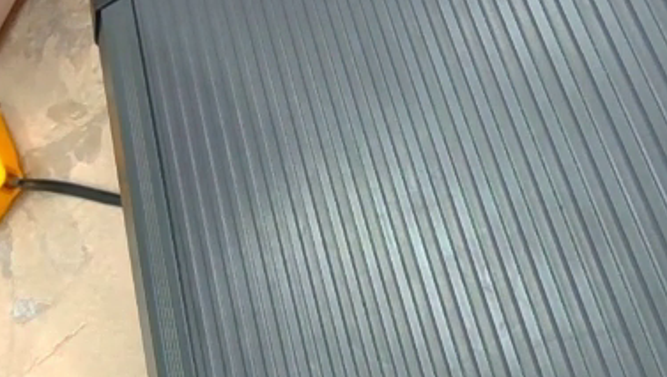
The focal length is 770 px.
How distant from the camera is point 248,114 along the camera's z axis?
0.573 ft

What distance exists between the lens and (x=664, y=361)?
0.401 feet

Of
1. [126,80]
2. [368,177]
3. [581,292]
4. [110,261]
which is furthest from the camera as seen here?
[110,261]

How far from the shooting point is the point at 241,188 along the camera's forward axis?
0.171m

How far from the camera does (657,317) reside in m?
0.125

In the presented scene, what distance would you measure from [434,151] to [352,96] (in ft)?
0.074

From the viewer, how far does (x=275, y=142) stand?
169mm

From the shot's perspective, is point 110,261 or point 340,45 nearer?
point 340,45

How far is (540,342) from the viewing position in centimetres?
13.2

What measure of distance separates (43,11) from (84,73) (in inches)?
2.25

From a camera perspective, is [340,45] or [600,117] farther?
[340,45]

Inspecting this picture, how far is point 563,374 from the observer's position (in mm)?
129

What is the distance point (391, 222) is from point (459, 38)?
0.124 feet

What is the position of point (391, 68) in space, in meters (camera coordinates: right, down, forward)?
(0.011, -0.024, 0.160)

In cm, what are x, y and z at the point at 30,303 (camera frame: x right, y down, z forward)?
(-14.3, 5.4, 34.4)

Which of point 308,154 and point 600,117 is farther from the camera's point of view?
point 308,154

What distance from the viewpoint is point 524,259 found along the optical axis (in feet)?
0.449

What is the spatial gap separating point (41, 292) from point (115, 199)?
61 mm

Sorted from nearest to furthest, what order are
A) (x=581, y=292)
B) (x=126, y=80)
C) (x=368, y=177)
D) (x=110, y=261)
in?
(x=581, y=292) < (x=368, y=177) < (x=126, y=80) < (x=110, y=261)

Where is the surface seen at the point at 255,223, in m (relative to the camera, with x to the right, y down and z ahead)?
(-0.017, 0.008, 0.166)

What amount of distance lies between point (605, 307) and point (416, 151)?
45 mm

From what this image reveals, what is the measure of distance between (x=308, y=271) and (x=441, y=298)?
1.13 inches

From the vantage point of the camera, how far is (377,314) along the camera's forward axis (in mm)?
147
